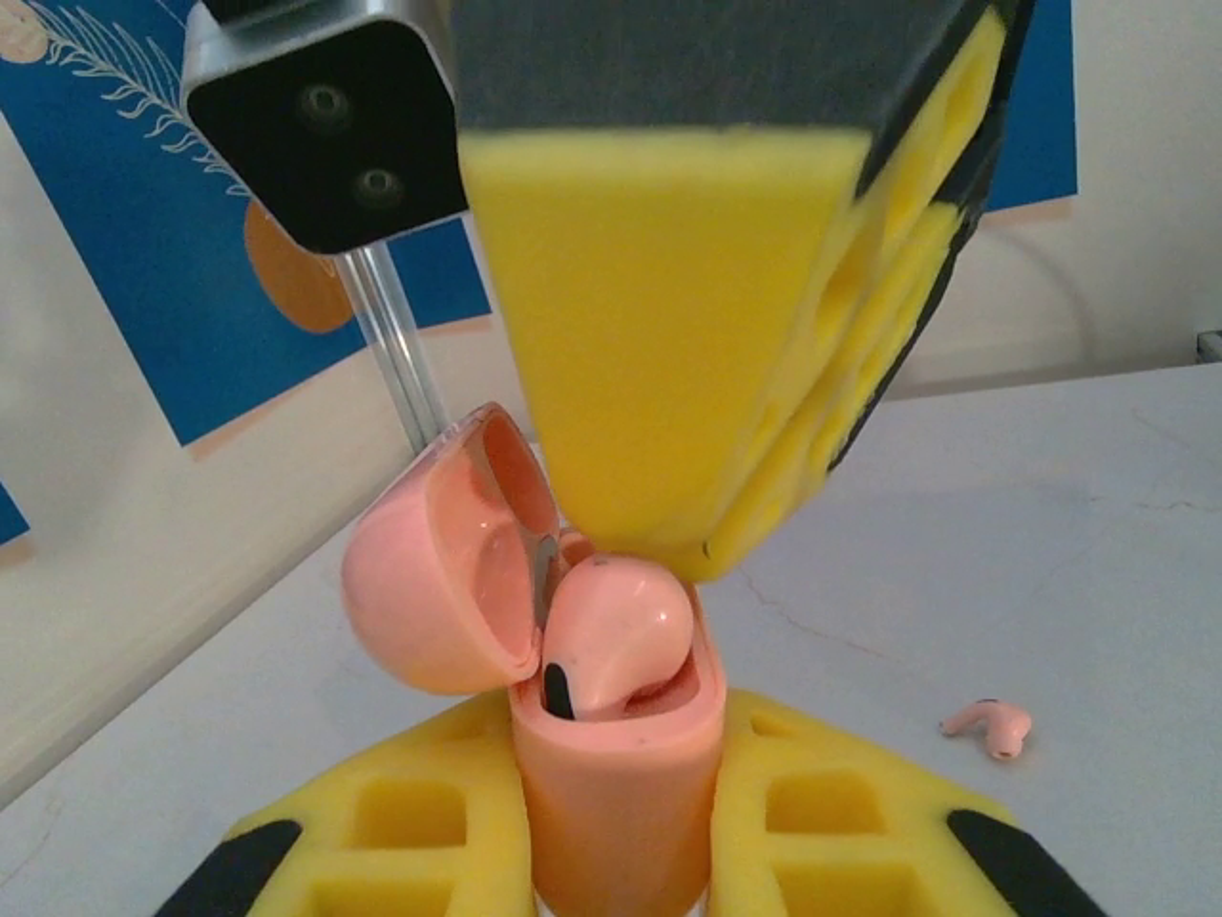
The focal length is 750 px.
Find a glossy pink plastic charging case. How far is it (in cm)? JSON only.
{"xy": [621, 803], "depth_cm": 6.6}
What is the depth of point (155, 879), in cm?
35.0
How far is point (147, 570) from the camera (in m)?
0.56
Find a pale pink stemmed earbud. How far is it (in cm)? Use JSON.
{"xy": [615, 631], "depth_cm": 7.0}
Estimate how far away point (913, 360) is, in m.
0.66
